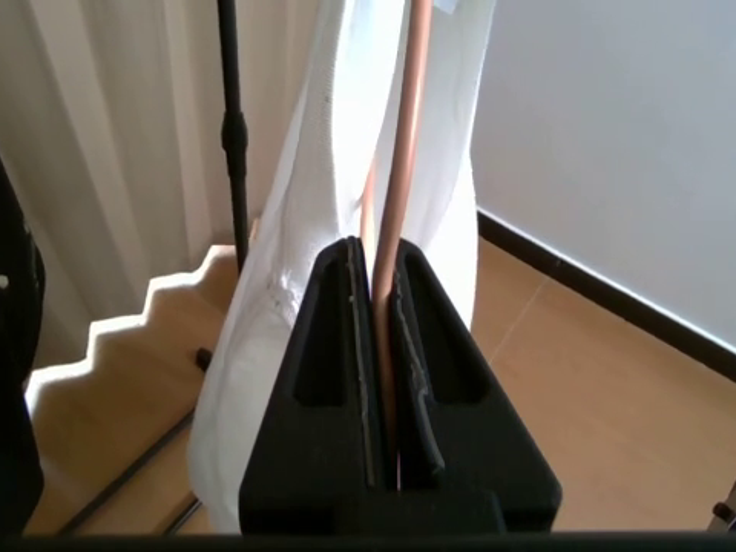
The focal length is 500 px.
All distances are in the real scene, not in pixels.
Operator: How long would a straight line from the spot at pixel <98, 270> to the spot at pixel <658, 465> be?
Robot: My estimate is 144.2 cm.
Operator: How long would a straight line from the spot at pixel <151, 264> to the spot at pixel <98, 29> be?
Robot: My estimate is 59.9 cm.
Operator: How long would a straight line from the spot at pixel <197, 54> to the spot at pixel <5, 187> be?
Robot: My estimate is 68.8 cm.
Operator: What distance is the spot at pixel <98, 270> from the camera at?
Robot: The depth is 114.6 cm.
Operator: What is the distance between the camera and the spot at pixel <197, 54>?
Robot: The camera is 101.8 cm from the spot at pixel <197, 54>.
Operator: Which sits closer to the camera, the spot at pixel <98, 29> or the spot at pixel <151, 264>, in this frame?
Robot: Pretty sure it's the spot at pixel <98, 29>.
